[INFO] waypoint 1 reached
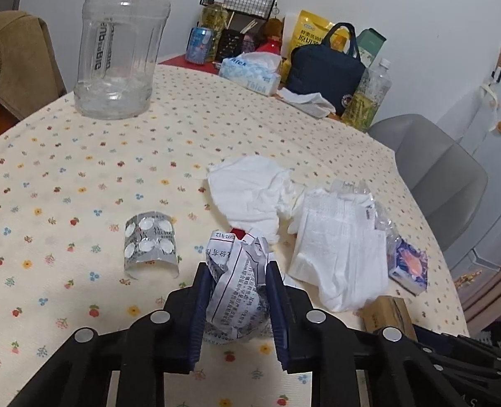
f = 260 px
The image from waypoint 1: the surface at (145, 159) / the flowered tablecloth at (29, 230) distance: 145 millimeters
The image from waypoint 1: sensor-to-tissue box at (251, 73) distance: 547 millimeters
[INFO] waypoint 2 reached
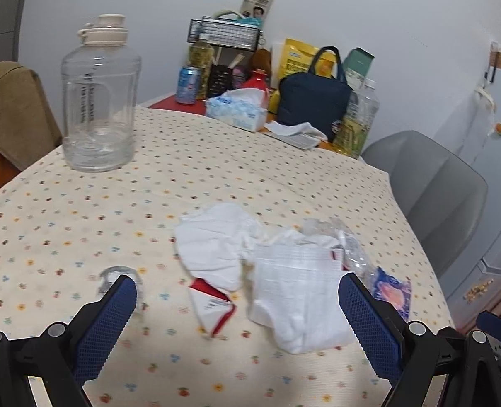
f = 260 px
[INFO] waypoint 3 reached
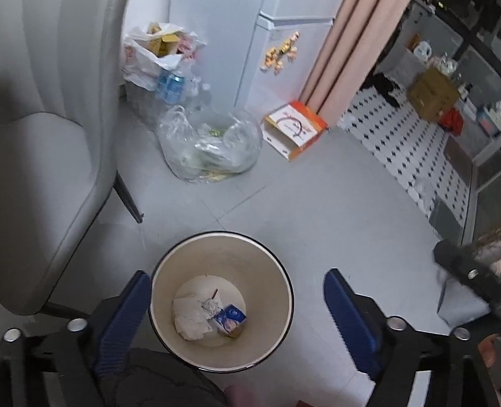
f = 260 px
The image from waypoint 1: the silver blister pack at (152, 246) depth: 151 millimeters
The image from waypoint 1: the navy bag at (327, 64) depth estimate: 636 millimeters
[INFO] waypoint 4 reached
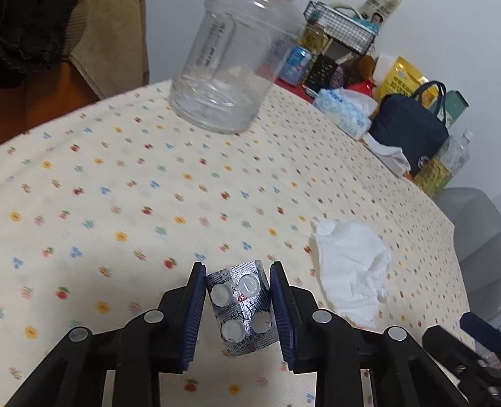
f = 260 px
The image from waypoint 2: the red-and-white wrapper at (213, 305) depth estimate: 208 millimeters
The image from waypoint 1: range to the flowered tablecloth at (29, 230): 142 millimeters
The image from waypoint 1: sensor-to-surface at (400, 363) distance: 50 millimeters
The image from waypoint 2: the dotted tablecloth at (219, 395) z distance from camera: 144 millimeters
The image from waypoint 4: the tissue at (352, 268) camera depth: 212 millimeters
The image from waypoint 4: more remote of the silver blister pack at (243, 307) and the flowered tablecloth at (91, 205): The flowered tablecloth
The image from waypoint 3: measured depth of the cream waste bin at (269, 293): 495 millimeters
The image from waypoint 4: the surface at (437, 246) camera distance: 404 millimeters
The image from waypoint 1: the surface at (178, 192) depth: 235 millimeters
